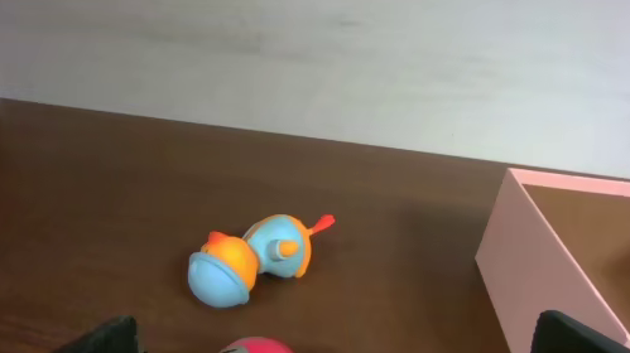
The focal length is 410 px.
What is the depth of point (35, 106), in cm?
62.3
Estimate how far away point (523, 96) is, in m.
0.582
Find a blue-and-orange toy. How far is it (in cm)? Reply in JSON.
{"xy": [272, 251], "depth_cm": 32.9}
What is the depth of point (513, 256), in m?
0.348
